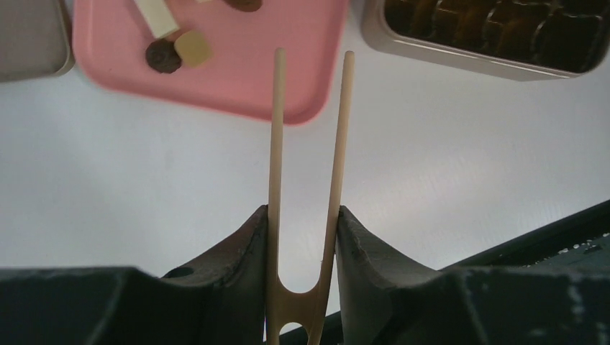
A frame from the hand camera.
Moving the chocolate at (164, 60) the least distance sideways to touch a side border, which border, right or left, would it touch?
left
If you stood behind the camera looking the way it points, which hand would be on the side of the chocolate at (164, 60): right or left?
left
